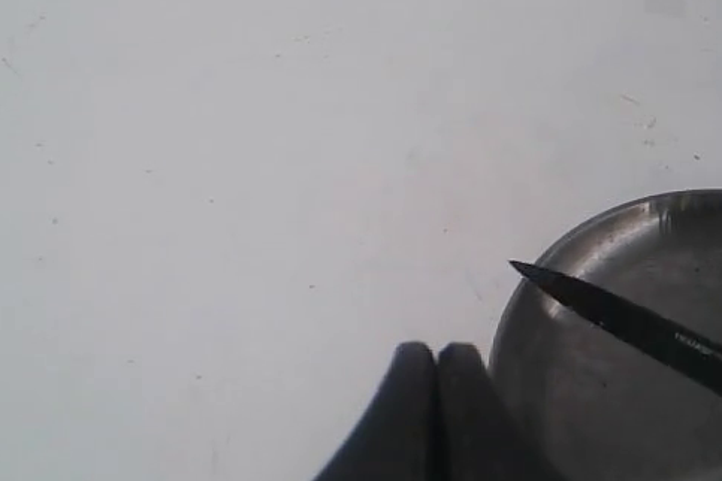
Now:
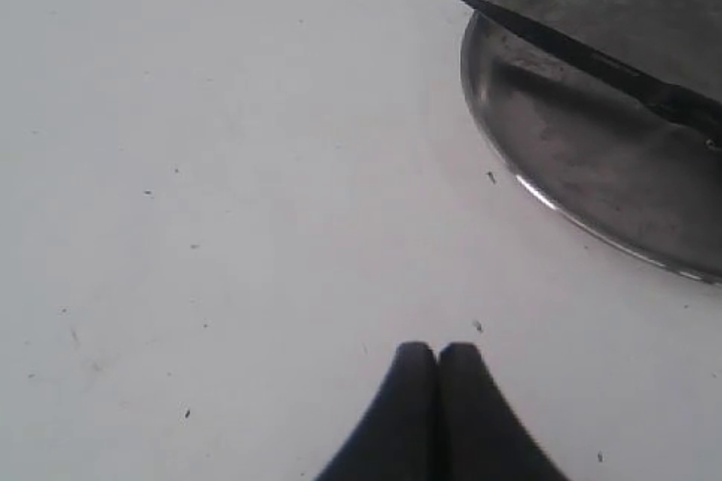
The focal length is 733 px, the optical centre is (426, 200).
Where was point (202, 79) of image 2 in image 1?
[204, 386]
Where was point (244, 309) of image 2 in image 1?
out of view
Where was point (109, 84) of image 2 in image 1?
[102, 389]
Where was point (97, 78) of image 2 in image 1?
[90, 379]
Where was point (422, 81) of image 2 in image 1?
hidden
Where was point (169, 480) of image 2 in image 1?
out of view
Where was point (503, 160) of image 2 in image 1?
out of view
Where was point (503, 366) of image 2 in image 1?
out of view
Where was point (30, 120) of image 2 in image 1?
[9, 445]
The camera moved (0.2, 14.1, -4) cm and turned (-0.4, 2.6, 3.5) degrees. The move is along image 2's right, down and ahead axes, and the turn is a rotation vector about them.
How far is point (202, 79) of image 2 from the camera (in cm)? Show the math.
Same point in image 1: (204, 386)
Lens distortion: small
With the camera's turn undone = (204, 386) rotated by (0.4, -2.6, -3.5) degrees = (179, 398)
Parallax in y = 398 - 79 = 319 px
Pixels from centre = 398 - 200 = 198 px
Depth = (focal length * move down - pixels from centre * move ahead) / parallax = (733 * 14.1 - 198 * (-4)) / 319 = (10335.3 - (-792)) / 319 = 11127.3 / 319 = 34.9 cm
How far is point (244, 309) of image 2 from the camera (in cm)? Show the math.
Same point in image 1: out of view, so can't triangulate
Depth by eye ≈ 25.8 cm
